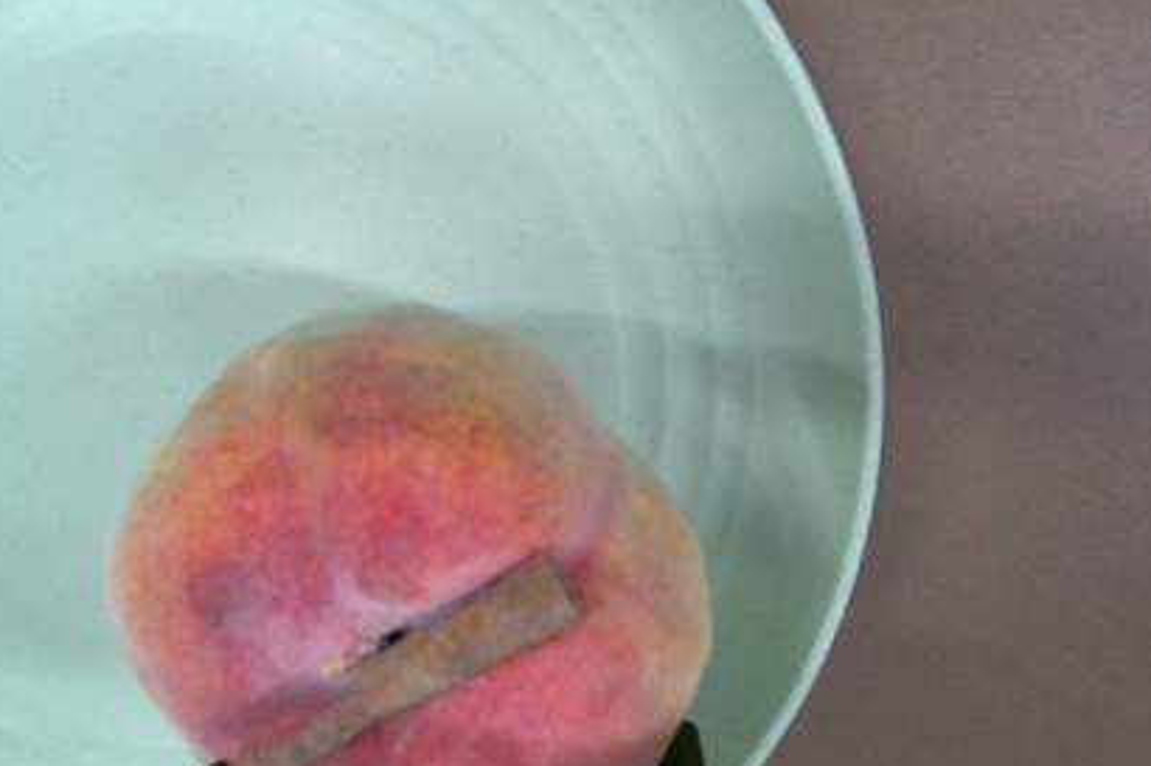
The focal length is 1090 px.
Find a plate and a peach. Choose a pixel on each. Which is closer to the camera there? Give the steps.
Plate: at (85, 46), depth ~ 17.7 cm
Peach: at (380, 458), depth ~ 11.8 cm
Comparison: 11.8 < 17.7
Closer to the camera: peach
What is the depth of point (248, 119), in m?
0.181
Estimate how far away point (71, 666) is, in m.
0.205
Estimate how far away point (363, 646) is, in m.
0.116
